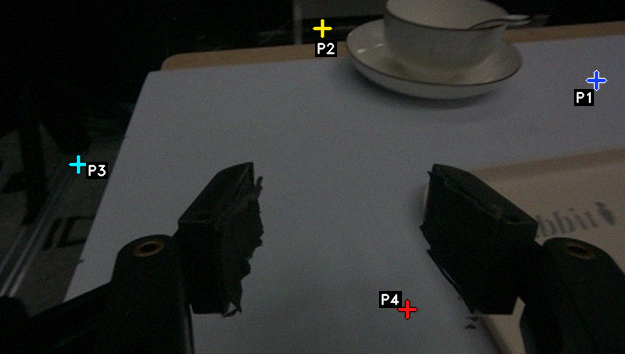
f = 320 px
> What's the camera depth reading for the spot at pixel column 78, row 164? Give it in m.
Around 1.193 m.
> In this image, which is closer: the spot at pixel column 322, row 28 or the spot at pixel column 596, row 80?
The spot at pixel column 596, row 80.
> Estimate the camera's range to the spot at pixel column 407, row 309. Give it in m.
Depth: 0.169 m.
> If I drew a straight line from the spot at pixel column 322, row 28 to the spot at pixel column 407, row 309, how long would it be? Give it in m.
Around 2.197 m.
